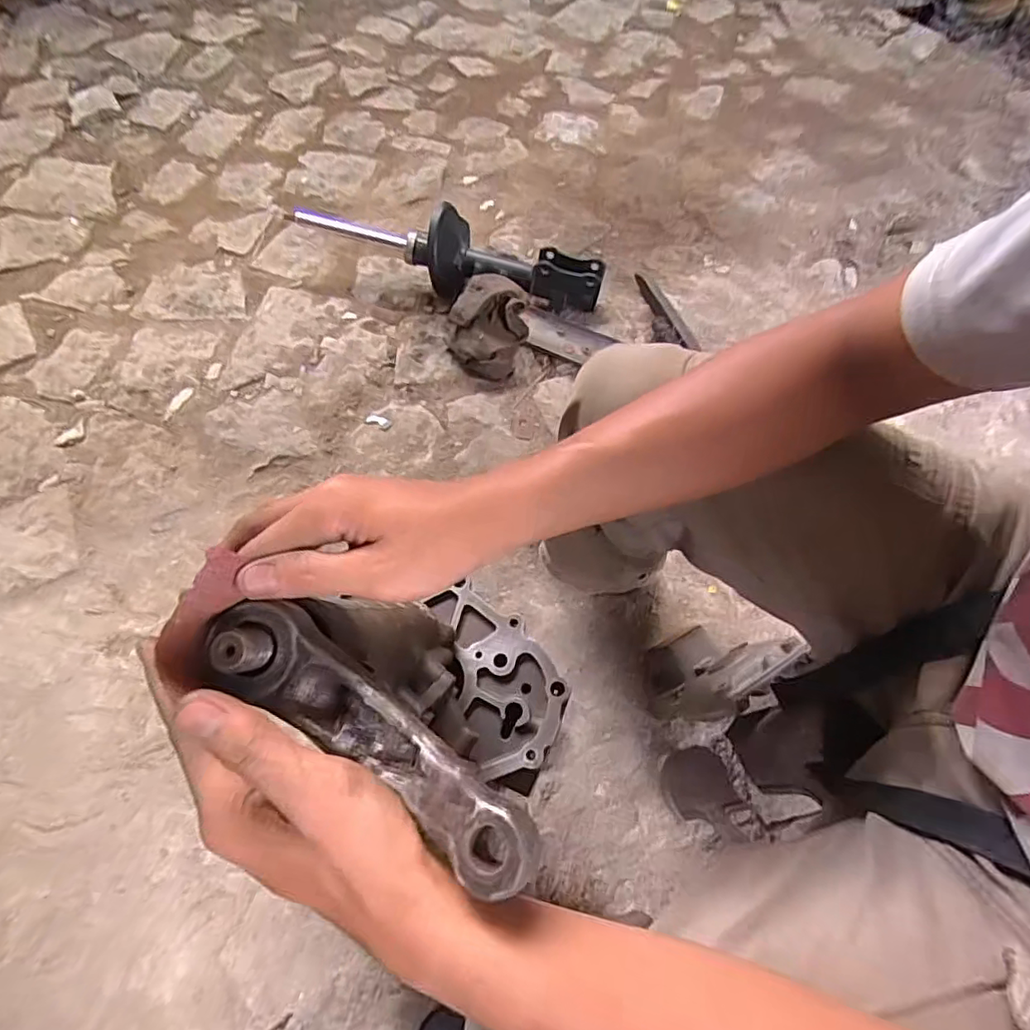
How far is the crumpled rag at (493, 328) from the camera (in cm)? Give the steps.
Edge pixels: (489, 274), (489, 382)
Real span ~ 19.3 cm
Span in the image = 382 - 274 = 108 px
Focal length ~ 560 px
Distance from the camera = focal length * real span / span in the image = 560 * 19.3 / 108 = 100.1 cm
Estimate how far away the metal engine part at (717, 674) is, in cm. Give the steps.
Edge pixels: (645, 661), (810, 661)
Real span ~ 20.1 cm
Span in the image = 810 - 645 = 165 px
Distance from the camera = focal length * real span / span in the image = 560 * 20.1 / 165 = 68.2 cm
